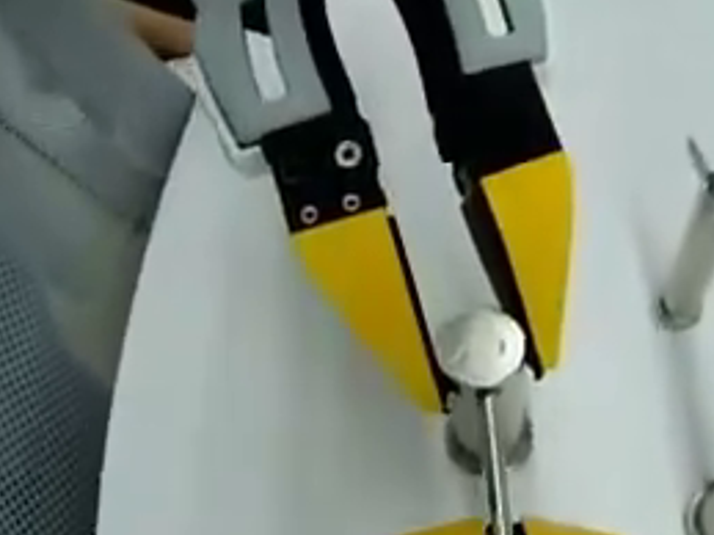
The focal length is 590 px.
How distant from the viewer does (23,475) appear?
0.642 ft

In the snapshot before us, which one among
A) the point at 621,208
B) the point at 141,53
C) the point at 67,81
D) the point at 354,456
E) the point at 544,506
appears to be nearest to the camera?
the point at 544,506

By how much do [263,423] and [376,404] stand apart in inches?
1.55

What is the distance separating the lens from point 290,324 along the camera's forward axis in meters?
0.211

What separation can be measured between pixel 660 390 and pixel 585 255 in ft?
0.191

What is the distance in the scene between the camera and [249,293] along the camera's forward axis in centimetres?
22.3

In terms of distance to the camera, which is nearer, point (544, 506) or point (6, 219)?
point (544, 506)

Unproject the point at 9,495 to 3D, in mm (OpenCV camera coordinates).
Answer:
(-141, 86, 188)

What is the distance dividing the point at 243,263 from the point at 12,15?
17.3 cm

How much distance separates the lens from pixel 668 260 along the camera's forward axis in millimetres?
191

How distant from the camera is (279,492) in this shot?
0.175 meters

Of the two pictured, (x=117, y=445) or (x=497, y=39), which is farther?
(x=117, y=445)

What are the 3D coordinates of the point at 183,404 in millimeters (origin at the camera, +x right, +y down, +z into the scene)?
(-64, 48, 201)

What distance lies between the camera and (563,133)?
0.238 metres

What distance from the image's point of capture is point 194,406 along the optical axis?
20.0 centimetres

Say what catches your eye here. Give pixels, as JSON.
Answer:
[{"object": "thin cotter pin", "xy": [494, 461]}]

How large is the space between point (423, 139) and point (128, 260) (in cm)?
15.3

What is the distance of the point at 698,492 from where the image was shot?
0.471 feet
